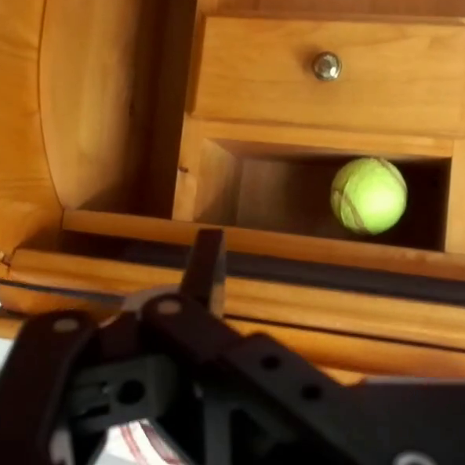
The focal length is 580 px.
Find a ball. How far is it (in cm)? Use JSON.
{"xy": [369, 195], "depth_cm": 45.5}
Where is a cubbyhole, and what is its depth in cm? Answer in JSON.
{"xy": [273, 195], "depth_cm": 58.3}
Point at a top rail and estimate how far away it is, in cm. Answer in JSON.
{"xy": [328, 251], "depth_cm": 44.2}
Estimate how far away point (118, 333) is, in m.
0.114
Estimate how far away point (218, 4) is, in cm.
46.0
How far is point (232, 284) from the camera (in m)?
0.392
